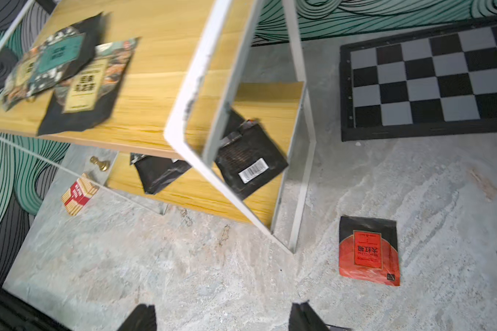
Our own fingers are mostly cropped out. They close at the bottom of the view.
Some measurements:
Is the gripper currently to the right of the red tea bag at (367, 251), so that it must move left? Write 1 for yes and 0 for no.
0
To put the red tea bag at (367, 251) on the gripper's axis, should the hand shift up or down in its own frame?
down
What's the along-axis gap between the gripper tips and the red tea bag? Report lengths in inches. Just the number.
9
